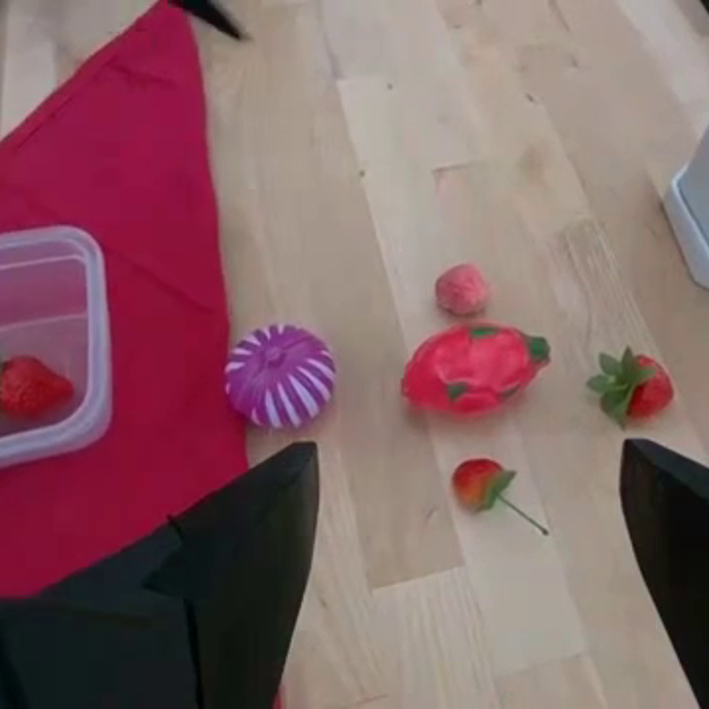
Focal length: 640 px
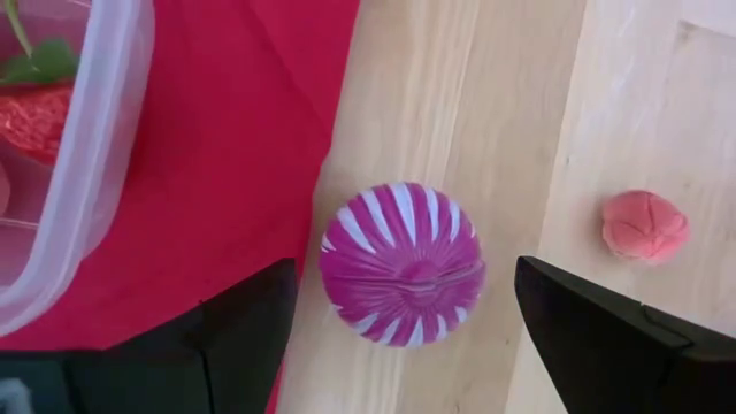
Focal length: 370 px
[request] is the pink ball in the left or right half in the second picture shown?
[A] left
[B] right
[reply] [B]
